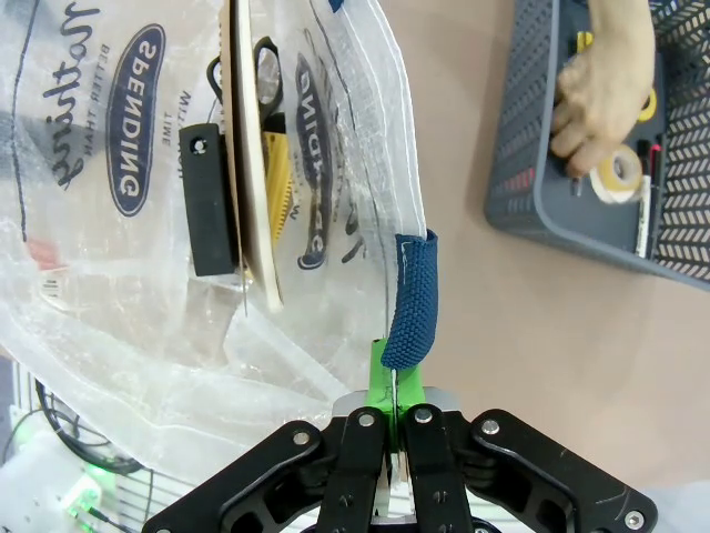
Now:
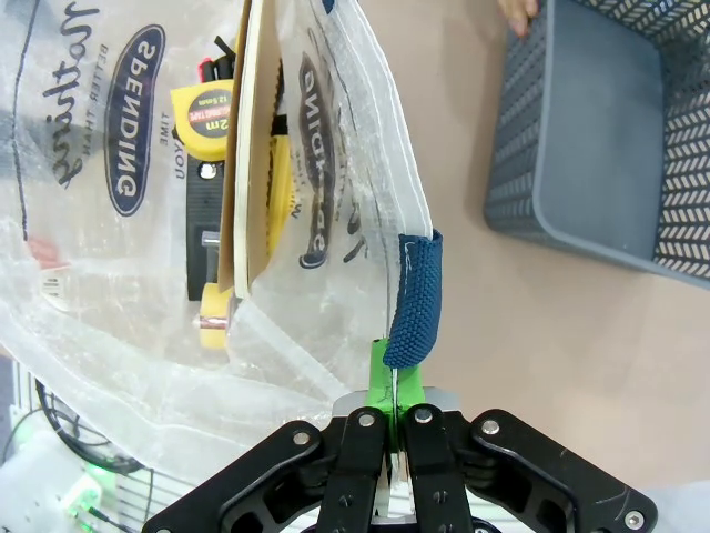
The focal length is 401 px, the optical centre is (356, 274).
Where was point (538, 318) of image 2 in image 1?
[540, 317]
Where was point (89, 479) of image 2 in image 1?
[89, 479]
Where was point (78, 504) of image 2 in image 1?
[78, 504]
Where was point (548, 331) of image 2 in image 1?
[550, 331]
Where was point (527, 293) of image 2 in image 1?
[529, 293]
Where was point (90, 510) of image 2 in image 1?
[90, 510]
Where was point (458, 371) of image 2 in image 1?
[460, 371]
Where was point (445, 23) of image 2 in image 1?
[447, 23]
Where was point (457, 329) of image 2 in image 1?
[459, 329]
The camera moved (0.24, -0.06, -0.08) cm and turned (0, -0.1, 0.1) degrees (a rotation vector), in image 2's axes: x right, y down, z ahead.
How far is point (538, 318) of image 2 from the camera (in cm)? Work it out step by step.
Match in image 1: (540, 317)
Lens distortion: too large to triangulate
Depth ≈ 35.8 cm
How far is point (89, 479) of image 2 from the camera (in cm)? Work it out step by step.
Match in image 1: (89, 479)
Lens distortion: too large to triangulate
Depth ≈ 49.3 cm
